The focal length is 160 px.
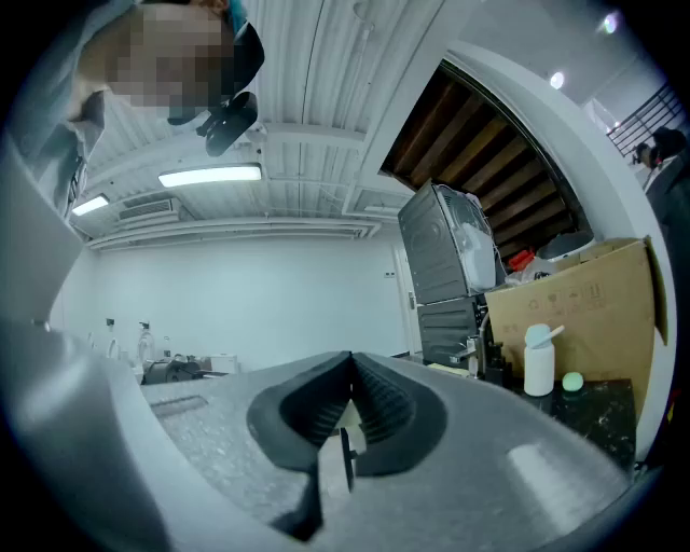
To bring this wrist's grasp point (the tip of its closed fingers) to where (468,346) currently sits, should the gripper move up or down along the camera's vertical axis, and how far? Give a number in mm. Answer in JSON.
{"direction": "down", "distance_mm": 236}

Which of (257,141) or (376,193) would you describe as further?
(376,193)

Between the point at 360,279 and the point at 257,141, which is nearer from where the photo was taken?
the point at 257,141

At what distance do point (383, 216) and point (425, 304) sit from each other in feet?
6.060

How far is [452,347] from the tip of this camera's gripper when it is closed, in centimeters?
117.5

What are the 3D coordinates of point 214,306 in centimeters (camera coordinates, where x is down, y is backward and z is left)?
(54.6, -212.9, 212.7)

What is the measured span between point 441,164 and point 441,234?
117.6 cm

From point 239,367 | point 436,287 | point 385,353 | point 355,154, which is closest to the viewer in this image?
point 436,287

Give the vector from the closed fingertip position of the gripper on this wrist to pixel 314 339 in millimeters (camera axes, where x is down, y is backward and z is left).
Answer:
(1006, -2342, 533)

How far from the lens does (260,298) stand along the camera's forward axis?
7.816 feet

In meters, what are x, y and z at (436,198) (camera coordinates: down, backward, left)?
(-0.524, -1.028, -0.626)

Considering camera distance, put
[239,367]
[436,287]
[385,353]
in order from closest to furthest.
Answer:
[436,287]
[239,367]
[385,353]

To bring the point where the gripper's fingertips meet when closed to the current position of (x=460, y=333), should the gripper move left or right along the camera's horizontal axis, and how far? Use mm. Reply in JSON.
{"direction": "right", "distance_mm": 713}

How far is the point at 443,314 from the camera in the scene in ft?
3.355

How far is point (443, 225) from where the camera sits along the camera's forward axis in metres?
0.994

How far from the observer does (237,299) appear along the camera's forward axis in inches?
89.59

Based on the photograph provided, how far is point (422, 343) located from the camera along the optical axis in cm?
123.1

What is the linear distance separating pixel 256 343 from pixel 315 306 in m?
1.098

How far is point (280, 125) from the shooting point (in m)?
1.227

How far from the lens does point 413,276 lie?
133.7 cm

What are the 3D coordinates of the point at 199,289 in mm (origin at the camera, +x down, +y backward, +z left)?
(282, -2119, 2424)

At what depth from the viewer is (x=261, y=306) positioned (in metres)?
2.354

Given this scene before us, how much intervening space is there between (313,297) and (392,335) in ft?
5.206

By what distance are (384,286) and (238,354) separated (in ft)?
8.924

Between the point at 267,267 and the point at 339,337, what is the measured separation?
1.645m

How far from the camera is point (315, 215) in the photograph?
2.752 meters

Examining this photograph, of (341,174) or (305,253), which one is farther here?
(305,253)
